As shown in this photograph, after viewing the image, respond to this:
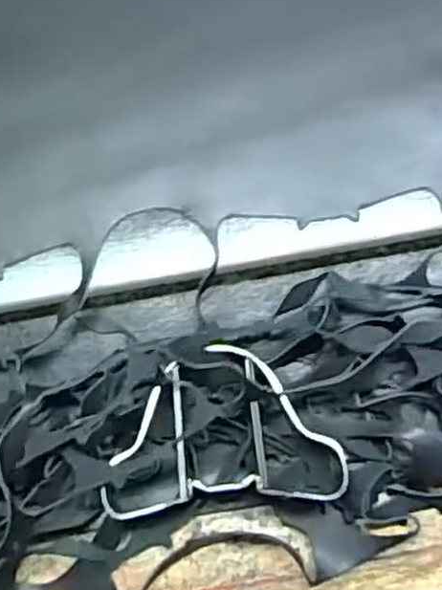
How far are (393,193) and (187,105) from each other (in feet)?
0.464

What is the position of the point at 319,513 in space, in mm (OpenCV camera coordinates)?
(58, 130, 441)

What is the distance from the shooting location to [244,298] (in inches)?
19.01

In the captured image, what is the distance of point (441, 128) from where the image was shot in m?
0.455

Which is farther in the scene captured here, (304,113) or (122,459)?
(304,113)

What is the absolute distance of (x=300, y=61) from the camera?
0.468 metres

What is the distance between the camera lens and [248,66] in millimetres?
472

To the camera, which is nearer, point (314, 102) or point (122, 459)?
point (122, 459)

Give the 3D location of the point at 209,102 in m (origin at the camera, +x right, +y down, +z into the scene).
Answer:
(-0.008, -0.124, 0.472)

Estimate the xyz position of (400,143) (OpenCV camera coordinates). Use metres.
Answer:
(0.110, -0.093, 0.455)

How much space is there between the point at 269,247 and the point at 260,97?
3.92 inches

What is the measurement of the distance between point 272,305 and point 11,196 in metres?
0.180

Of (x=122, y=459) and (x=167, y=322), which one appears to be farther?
(x=167, y=322)

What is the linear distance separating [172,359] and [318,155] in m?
0.156

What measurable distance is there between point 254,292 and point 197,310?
0.040m

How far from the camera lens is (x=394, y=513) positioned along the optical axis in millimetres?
440

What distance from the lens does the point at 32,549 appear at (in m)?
0.438

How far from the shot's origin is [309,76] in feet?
1.532

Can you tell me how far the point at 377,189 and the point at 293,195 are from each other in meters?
0.051

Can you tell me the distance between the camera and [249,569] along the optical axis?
441 millimetres

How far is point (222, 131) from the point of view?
1.534 ft
